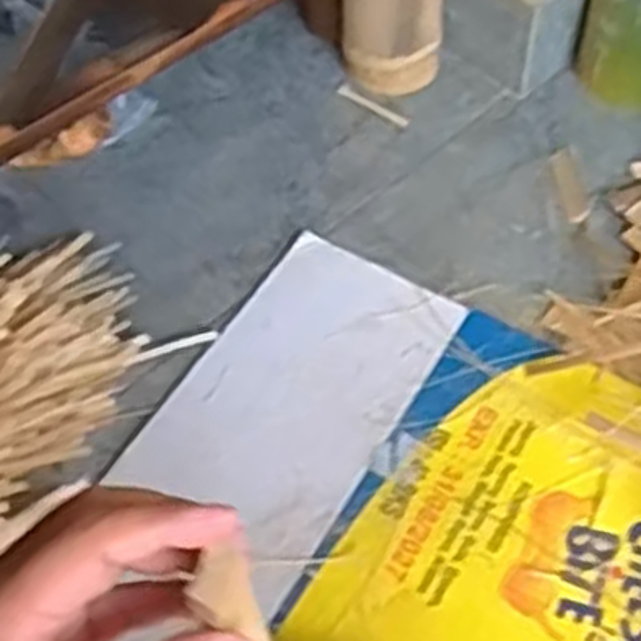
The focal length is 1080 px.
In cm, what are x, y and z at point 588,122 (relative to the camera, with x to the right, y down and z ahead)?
(23.6, -17.4, 93.4)

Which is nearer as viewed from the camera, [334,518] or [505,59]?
[334,518]

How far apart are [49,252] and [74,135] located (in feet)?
0.411

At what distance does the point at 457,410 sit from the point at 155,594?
1.223ft

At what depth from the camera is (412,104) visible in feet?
3.107

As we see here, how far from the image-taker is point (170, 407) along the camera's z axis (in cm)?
76.0

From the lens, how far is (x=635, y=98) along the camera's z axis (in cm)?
94.3

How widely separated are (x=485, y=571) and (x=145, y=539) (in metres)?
0.375

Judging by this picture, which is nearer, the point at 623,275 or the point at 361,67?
the point at 623,275

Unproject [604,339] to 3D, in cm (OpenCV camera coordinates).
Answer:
(20.6, 1.4, 78.1)

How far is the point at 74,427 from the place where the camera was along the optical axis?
73.7 cm

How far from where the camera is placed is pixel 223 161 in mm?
900

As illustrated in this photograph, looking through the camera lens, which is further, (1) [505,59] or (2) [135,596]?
(1) [505,59]

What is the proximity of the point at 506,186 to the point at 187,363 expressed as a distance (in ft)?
0.989

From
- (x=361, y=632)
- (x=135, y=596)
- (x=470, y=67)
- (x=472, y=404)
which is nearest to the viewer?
(x=135, y=596)

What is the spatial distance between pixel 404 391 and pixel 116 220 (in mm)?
277

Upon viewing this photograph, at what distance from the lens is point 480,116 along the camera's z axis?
0.937 m

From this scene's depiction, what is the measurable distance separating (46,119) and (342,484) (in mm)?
334

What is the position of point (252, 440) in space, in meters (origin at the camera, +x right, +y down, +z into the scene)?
(-0.045, 0.080, 0.744)

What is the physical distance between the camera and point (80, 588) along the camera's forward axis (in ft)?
1.163

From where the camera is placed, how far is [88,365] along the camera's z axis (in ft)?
2.498

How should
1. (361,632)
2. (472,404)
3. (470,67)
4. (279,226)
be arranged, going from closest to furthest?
(361,632) → (472,404) → (279,226) → (470,67)

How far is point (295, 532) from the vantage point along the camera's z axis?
705 millimetres
